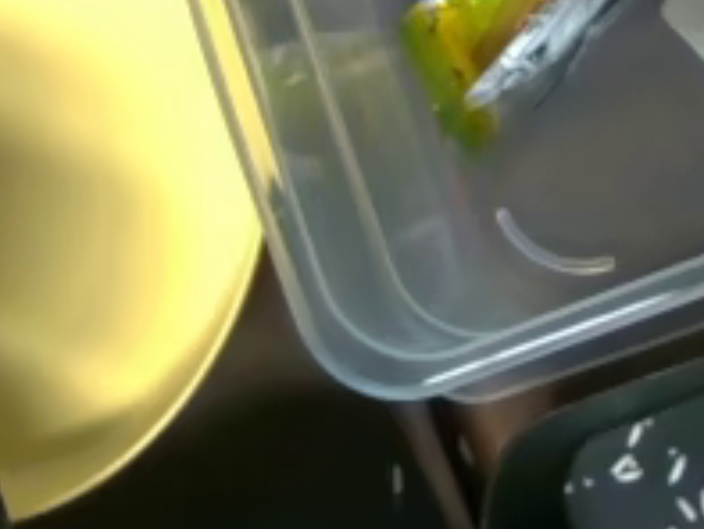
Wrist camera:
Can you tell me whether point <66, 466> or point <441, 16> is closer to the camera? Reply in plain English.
In the depth comparison of point <66, 466> and point <441, 16>, the closer one is point <441, 16>.
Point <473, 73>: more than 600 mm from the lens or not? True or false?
False.
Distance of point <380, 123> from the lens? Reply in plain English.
Point <380, 123> sits 246 mm from the camera.
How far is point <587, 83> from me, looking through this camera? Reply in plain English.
The distance between the lens and point <587, 83> is 272 mm.
